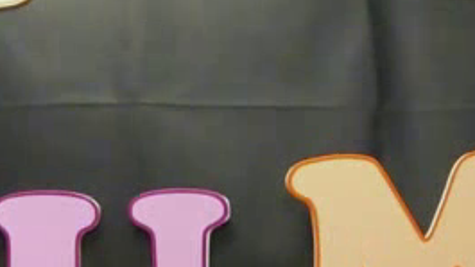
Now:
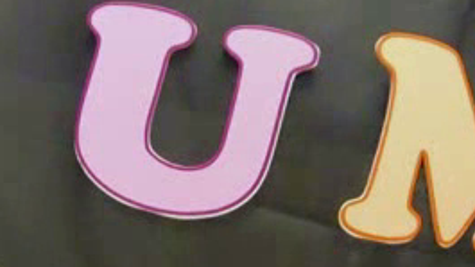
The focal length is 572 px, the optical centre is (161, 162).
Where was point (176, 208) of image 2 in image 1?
out of view
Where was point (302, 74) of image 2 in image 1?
[216, 230]
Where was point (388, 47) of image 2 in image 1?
[298, 178]
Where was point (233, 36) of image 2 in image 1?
[138, 207]
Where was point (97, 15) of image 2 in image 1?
[0, 210]
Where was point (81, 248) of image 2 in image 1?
out of view
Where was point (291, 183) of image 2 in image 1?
out of view
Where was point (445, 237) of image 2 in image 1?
out of view
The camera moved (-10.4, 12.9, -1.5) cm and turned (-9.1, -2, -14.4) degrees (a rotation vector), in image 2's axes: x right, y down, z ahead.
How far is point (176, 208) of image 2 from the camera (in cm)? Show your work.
Same point in image 1: out of view, so can't triangulate
Depth by eye ≈ 77.1 cm
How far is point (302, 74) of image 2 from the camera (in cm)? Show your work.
Same point in image 1: (216, 230)
Lens distortion: too large to triangulate
Depth by eye ≈ 76.9 cm
